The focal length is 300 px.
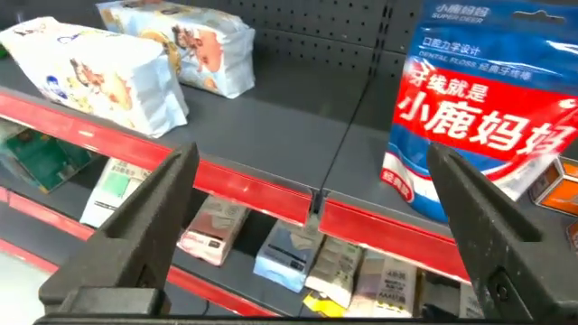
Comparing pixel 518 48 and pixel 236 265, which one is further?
pixel 236 265

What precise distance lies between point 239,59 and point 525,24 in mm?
328

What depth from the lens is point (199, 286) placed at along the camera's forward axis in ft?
2.312

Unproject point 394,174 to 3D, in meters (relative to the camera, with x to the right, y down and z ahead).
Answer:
(0.116, 0.013, 0.323)

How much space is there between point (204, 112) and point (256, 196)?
16.2 centimetres

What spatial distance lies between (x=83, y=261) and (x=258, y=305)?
0.640 meters

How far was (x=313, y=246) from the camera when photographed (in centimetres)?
68.8

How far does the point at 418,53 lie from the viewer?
252mm

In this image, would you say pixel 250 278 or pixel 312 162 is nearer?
pixel 312 162

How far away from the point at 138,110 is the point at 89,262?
317mm

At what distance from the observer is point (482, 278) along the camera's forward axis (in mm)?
91

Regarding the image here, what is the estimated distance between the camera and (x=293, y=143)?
15.28 inches

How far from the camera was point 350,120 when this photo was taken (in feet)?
1.424

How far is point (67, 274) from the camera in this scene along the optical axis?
0.231ft

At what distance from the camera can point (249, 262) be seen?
706 millimetres

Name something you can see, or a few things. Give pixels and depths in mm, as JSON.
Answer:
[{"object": "blue-and-red bag", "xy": [489, 107], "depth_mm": 249}, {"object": "white tissue packs", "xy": [99, 77], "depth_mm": 338}]

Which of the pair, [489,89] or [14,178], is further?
[14,178]

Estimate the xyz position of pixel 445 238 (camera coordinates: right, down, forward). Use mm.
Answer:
(152, 73, 287)
